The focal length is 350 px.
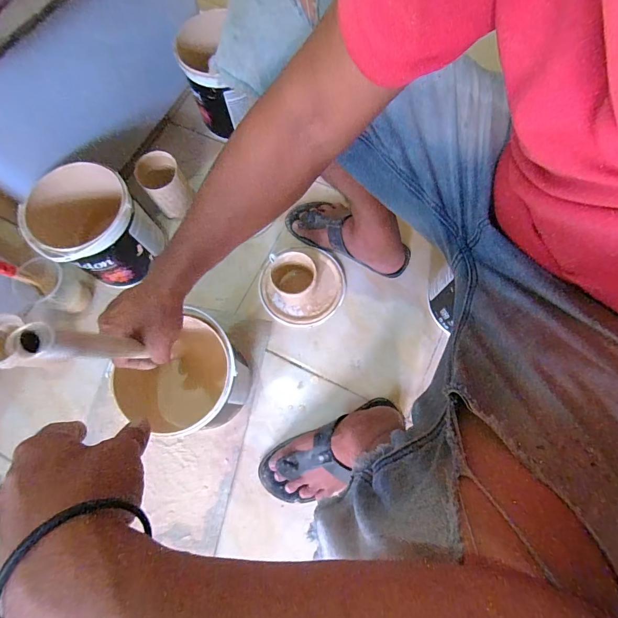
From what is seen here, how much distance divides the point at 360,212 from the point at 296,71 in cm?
33.1

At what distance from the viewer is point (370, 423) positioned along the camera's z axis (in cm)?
56.7

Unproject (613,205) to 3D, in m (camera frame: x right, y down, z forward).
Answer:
(0.180, -0.061, 0.208)

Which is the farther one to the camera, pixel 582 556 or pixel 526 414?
pixel 526 414

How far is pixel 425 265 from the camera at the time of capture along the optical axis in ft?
2.48

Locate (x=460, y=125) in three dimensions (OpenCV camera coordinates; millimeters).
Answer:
(175, -212, 407)

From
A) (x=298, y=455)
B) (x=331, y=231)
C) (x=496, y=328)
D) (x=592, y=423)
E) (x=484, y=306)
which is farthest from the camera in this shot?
(x=331, y=231)

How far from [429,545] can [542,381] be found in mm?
145

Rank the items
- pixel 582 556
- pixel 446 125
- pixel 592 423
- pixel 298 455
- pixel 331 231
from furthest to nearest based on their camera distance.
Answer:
pixel 331 231 → pixel 298 455 → pixel 446 125 → pixel 592 423 → pixel 582 556

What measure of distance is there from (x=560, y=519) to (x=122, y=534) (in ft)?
0.73

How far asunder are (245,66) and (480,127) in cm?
28.8

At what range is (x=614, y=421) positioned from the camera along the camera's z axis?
235mm

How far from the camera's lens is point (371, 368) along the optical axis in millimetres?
702

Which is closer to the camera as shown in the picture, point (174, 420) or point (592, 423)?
point (592, 423)

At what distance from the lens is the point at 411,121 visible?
398 millimetres

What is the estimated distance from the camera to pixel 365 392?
2.243 ft

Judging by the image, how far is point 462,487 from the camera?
0.681ft

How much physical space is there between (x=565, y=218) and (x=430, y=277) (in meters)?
0.50

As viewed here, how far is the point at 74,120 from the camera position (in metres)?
0.77

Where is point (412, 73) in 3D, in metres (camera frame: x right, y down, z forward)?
(0.074, -0.169, 0.253)

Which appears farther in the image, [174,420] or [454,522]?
[174,420]

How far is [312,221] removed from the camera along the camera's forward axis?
0.74m

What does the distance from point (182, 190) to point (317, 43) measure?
0.51m
